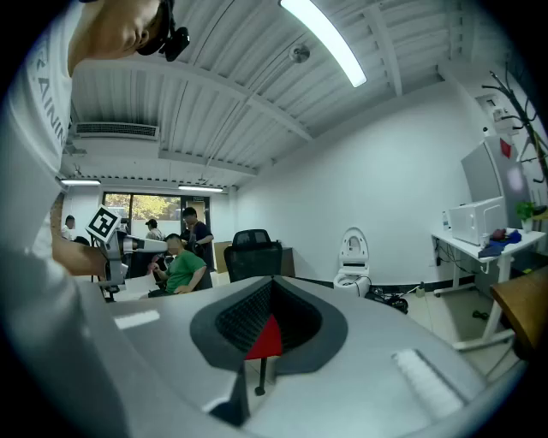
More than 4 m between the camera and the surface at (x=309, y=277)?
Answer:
No
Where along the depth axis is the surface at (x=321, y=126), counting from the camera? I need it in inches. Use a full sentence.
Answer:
The range from the camera to the surface at (x=321, y=126) is 80.0 in.
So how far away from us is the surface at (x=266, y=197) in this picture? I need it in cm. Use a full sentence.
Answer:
The z-distance from the camera to the surface at (x=266, y=197) is 310.0 cm.
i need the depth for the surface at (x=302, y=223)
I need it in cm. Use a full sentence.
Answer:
From where the picture was taken, the surface at (x=302, y=223) is about 231.6 cm away.
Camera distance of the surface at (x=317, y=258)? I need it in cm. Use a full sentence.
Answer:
The surface at (x=317, y=258) appears at a camera distance of 206.1 cm.
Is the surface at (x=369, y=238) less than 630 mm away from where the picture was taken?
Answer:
No
